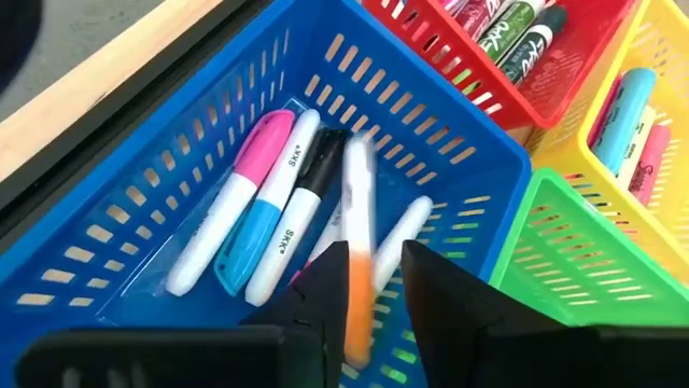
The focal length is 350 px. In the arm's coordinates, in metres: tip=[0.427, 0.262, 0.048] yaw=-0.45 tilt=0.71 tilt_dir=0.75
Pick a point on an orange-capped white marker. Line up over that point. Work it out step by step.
Orange-capped white marker: pixel (357, 253)
Spot straight below the gripper: (357, 265)
Error right in the image ≈ 0.001 m
Error up in the image ≈ 0.005 m
Image right, in the arm's axes = (cos(yaw), sin(yaw)) = (cos(-0.45), sin(-0.45)) = (0.900, -0.435)
Image up, in the arm's axes = (-sin(yaw), cos(yaw)) = (0.435, 0.900)
Move = error right × image right + error up × image up = 0.001 × (0.900, -0.435) + 0.005 × (0.435, 0.900) = (0.003, 0.004) m
New position = tip + move = (0.427, 0.262) + (0.003, 0.004) = (0.430, 0.266) m
Length of the move = √(0.003² + 0.004²) = 0.005 m
Already lined up (within 0.02 m)? 0.005 < 0.02, so yes
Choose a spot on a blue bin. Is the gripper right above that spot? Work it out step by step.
Blue bin: pixel (162, 177)
Spot straight below the gripper: (357, 265)
Error right in the image ≈ -0.068 m
Error up in the image ≈ 0.025 m
Image right, in the arm's axes = (cos(yaw), sin(yaw)) = (cos(-0.45), sin(-0.45)) = (0.900, -0.435)
Image up, in the arm's axes = (-sin(yaw), cos(yaw)) = (0.435, 0.900)
Move = error right × image right + error up × image up = -0.068 × (0.900, -0.435) + 0.025 × (0.435, 0.900) = (-0.050, 0.052) m
New position = tip + move = (0.427, 0.262) + (-0.050, 0.052) = (0.377, 0.314) m
Length of the move = √((-0.050)² + 0.052²) = 0.072 m
Lined up (within 0.02 m)? 0.072 ≥ 0.02, so no
